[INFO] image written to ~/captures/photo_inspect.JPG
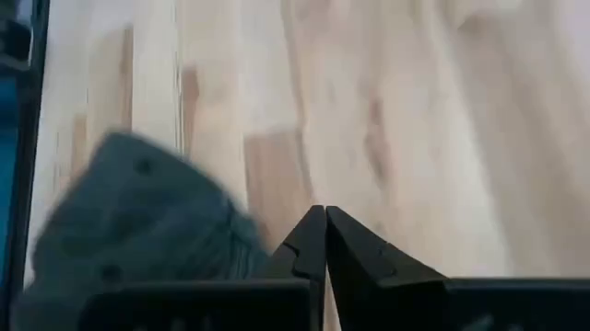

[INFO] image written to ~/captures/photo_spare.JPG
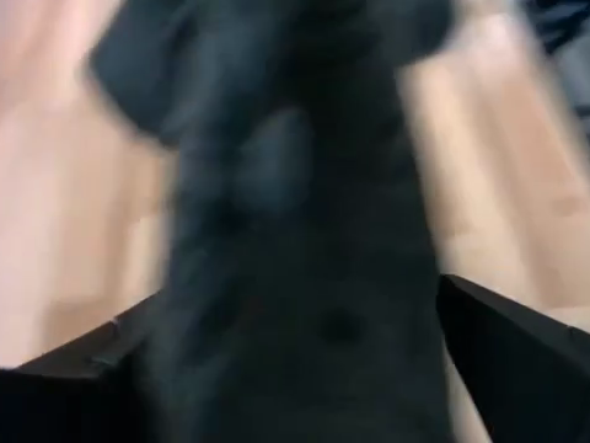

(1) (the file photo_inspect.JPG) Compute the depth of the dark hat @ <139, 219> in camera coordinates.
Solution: 0.172 meters.
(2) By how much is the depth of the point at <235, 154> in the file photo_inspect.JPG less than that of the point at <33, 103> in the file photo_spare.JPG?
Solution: 0.073 meters.
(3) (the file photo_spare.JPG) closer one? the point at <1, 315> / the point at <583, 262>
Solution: The point at <1, 315>.
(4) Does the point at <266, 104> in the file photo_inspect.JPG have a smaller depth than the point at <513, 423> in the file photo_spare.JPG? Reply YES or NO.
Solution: NO.
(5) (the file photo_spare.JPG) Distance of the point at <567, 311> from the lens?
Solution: 0.268 meters.
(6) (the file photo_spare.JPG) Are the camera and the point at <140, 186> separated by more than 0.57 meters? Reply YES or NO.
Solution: NO.
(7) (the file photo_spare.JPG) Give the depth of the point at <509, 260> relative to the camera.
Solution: 0.280 meters.
